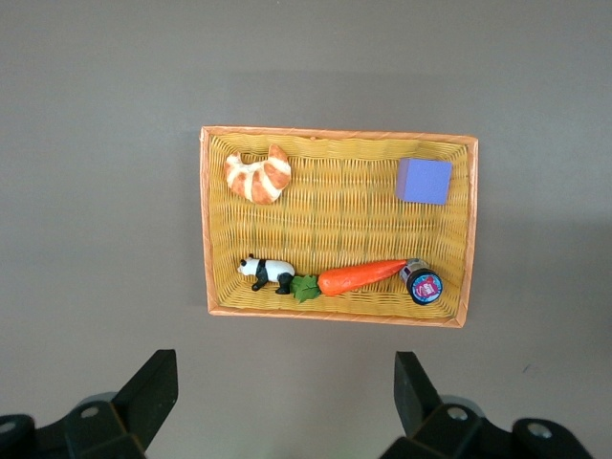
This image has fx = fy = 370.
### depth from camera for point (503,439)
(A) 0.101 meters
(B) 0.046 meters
A

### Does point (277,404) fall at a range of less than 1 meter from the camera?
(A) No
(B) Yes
B

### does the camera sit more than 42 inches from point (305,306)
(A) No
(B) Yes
A

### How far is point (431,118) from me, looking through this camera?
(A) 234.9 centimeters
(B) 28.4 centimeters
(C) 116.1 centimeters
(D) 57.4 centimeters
D

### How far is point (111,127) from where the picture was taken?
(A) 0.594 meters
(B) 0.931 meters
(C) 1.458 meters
A

